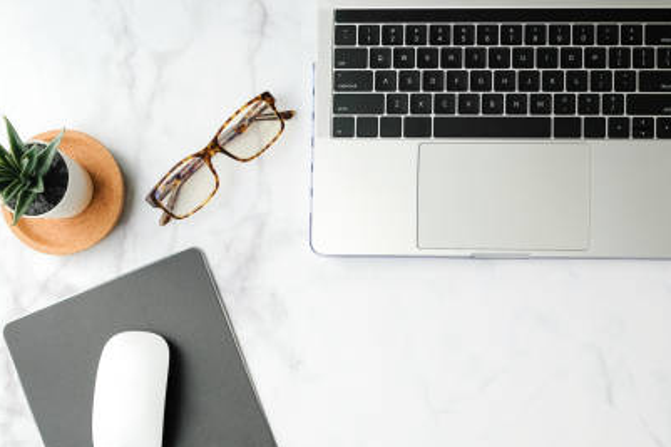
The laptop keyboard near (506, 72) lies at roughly 104.9 centimeters from the camera.
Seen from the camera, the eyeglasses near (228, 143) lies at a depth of 107.5 centimeters.
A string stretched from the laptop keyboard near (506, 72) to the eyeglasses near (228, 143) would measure 23.1 centimeters.
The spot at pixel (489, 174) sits 104.7 centimeters from the camera.
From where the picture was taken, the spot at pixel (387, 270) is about 106.7 centimeters away.
